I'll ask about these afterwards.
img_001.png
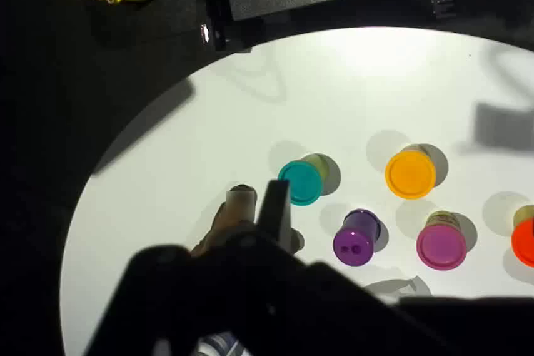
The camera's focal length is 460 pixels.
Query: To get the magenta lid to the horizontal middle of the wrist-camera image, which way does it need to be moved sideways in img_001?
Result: left
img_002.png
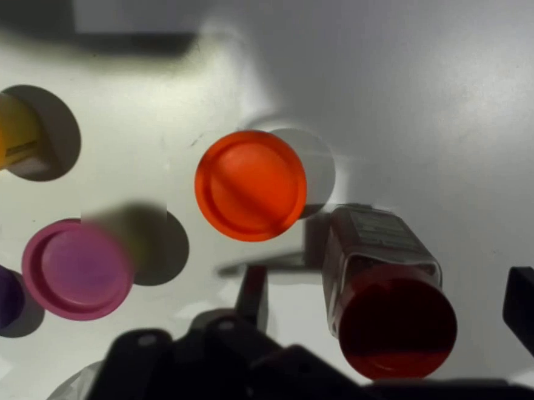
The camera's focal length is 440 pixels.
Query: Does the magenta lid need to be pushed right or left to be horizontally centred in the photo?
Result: right
